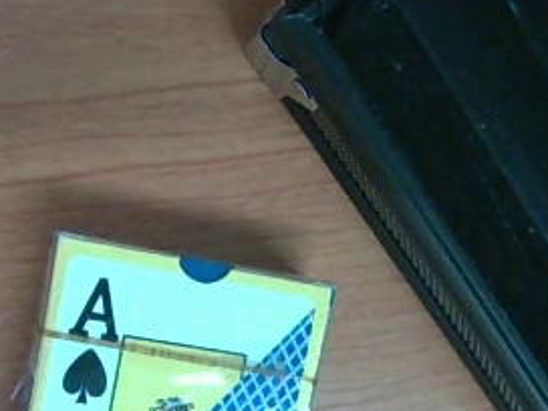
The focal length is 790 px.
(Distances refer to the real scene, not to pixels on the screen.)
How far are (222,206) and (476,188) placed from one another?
0.065 m

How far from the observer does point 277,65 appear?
7.46 inches

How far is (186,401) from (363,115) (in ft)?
0.240

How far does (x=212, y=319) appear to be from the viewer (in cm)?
17.2

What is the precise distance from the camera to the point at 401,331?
21.2 cm

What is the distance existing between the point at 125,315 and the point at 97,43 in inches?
2.55

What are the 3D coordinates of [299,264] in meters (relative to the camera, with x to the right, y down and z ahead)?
(0.006, 0.015, 0.203)

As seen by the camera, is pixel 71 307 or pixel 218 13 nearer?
pixel 71 307

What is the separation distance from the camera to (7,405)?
176 millimetres

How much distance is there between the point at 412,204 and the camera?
0.179m

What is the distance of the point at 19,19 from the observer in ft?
0.591

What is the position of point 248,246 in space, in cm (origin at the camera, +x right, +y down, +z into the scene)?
(-0.6, 1.1, 19.8)

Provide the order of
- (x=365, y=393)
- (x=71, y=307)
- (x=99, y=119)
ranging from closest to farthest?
(x=71, y=307), (x=99, y=119), (x=365, y=393)

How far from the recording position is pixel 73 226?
0.183 metres

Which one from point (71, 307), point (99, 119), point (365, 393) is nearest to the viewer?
point (71, 307)

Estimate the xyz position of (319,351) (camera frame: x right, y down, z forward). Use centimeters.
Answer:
(1.0, 3.4, 18.1)

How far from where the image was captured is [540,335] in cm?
21.4

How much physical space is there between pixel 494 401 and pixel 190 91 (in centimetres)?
11.6

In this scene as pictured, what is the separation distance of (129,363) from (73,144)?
5.4 cm

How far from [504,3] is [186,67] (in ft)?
0.266

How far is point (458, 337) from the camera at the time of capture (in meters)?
0.207

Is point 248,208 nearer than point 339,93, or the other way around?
point 339,93

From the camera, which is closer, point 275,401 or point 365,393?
point 275,401
